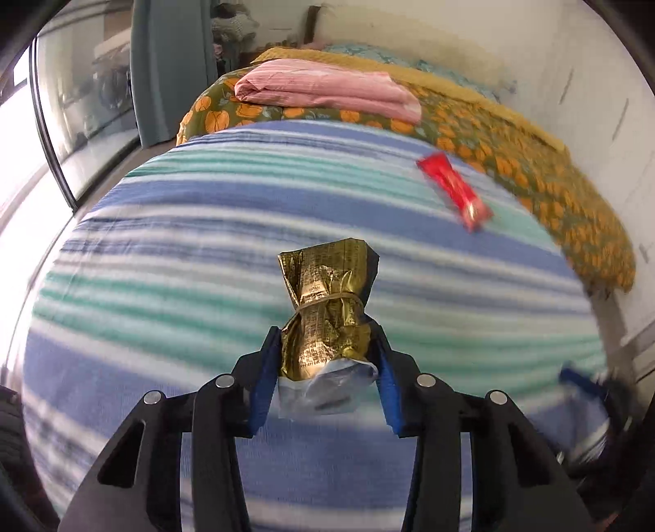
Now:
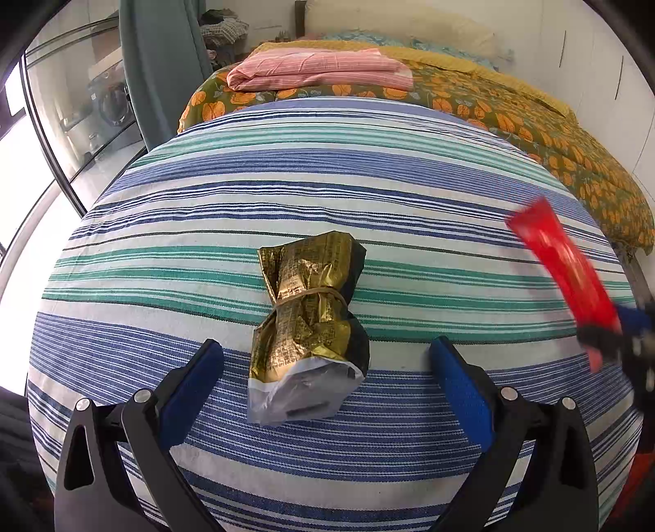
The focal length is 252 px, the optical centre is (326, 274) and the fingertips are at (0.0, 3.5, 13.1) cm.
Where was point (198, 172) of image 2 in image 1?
[203, 198]
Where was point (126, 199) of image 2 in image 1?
[125, 217]
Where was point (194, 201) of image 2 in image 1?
[201, 237]
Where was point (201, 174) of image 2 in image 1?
[206, 201]
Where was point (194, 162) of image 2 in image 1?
[198, 185]
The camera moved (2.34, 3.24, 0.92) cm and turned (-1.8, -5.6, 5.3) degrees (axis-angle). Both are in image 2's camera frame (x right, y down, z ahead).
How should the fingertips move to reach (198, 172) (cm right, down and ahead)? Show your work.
In image 1: (203, 198)
Lens distortion: too large to triangulate
Estimated depth ~ 20.7 cm
Right of the camera ~ -12.4 cm
Down from the camera ~ -9.9 cm
Offset = (right, down, depth) - fingertips = (-12.4, -9.9, 20.7) - (0.0, 3.5, 13.1) = (-12.4, -13.4, 7.6) cm
Between the fingers? no
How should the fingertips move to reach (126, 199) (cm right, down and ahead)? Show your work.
In image 1: (125, 217)
Lens distortion: too large to triangulate
Estimated depth ~ 19.3 cm
Right of the camera ~ -21.0 cm
Down from the camera ~ -7.9 cm
Offset = (right, down, depth) - fingertips = (-21.0, -7.9, 19.3) - (0.0, 3.5, 13.1) = (-21.0, -11.4, 6.2) cm
Between the fingers? no
